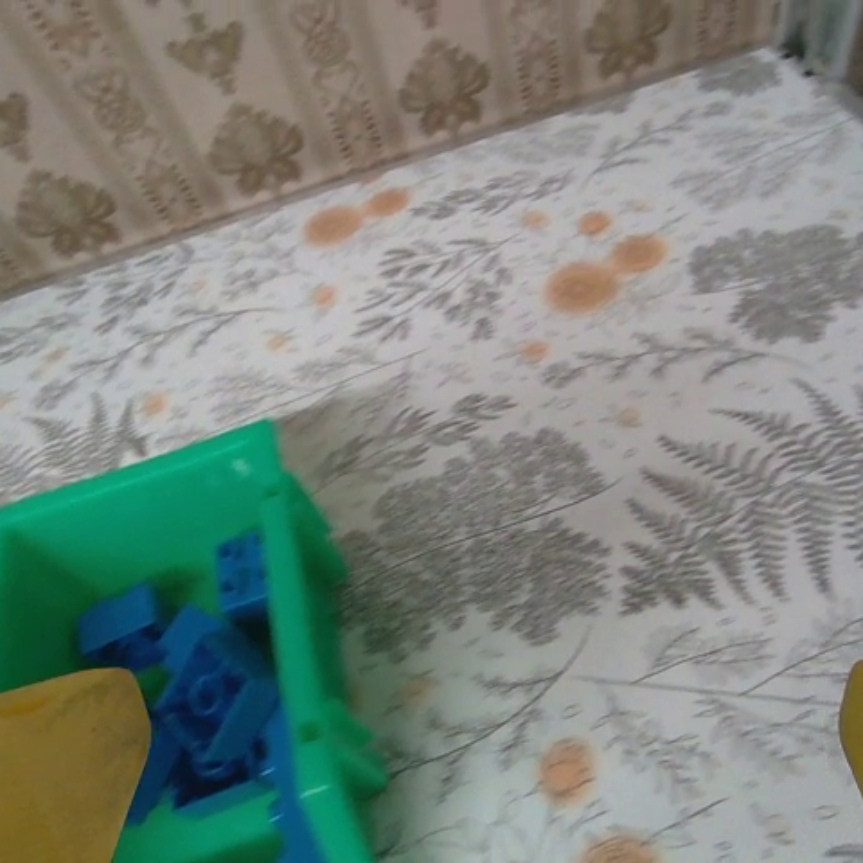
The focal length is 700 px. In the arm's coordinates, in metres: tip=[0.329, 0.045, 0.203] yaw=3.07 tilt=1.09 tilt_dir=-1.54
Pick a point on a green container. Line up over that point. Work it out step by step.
Green container: at (62, 549)
Spot straight below the gripper: (595, 854)
Offset right in the image: about -0.200 m
Offset up in the image: about 0.107 m
Image right, in the arm's axes = (cos(yaw), sin(yaw)) = (cos(3.07), sin(3.07)) = (-0.997, 0.072)
Image up, in the arm's axes = (-sin(yaw), cos(yaw)) = (-0.072, -0.997)
Move = offset right * image right + offset up * image up = -0.200 * (-0.997, 0.072) + 0.107 * (-0.072, -0.997) = (0.192, -0.121) m
Goal = tip + move = (0.329, 0.045) + (0.192, -0.121) = (0.521, -0.076) m
Distance to move = sqrt(0.192^2 + (-0.121)^2) = 0.227 m
Lined up before moving (within 0.02 m)? 0.227 >= 0.02, so no
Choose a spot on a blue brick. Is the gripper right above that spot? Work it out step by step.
Blue brick: at (214, 705)
Spot straight below the gripper: (595, 854)
Offset right in the image: about -0.122 m
Offset up in the image: about 0.043 m
Image right, in the arm's axes = (cos(yaw), sin(yaw)) = (cos(3.07), sin(3.07)) = (-0.997, 0.072)
Image up, in the arm's axes = (-sin(yaw), cos(yaw)) = (-0.072, -0.997)
Move = offset right * image right + offset up * image up = -0.122 * (-0.997, 0.072) + 0.043 * (-0.072, -0.997) = (0.119, -0.052) m
Goal = tip + move = (0.329, 0.045) + (0.119, -0.052) = (0.448, -0.007) m
Distance to move = sqrt(0.119^2 + (-0.052)^2) = 0.130 m
Lined up (within 0.02 m)? 0.130 >= 0.02, so no
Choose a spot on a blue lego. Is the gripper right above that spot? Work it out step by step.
Blue lego: at (117, 630)
Spot straight below the gripper: (595, 854)
Offset right in the image: about -0.181 m
Offset up in the image: about 0.080 m
Image right, in the arm's axes = (cos(yaw), sin(yaw)) = (cos(3.07), sin(3.07)) = (-0.997, 0.072)
Image up, in the arm's axes = (-sin(yaw), cos(yaw)) = (-0.072, -0.997)
Move = offset right * image right + offset up * image up = -0.181 * (-0.997, 0.072) + 0.080 * (-0.072, -0.997) = (0.175, -0.093) m
Goal = tip + move = (0.329, 0.045) + (0.175, -0.093) = (0.504, -0.048) m
Distance to move = sqrt(0.175^2 + (-0.093)^2) = 0.198 m
Lined up (within 0.02 m)? 0.198 >= 0.02, so no
